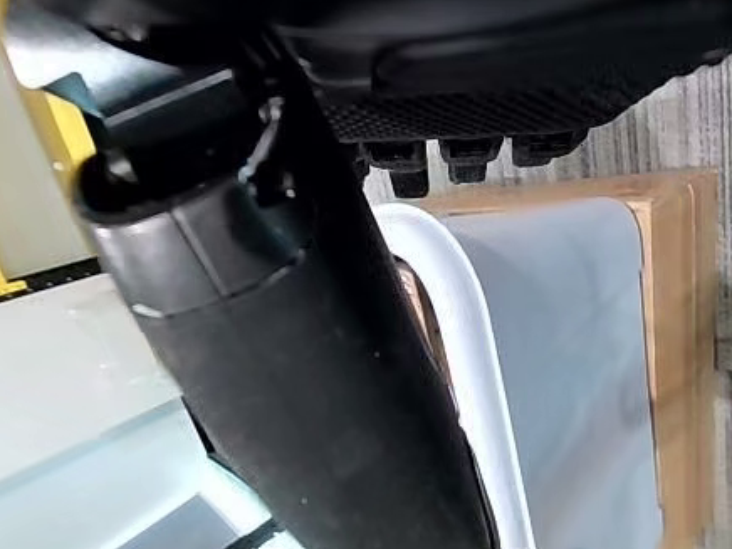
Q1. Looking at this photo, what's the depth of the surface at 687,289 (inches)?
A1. 21.7 inches

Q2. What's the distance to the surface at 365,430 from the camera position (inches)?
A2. 2.7 inches

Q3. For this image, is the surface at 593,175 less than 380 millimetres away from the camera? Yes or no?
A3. no

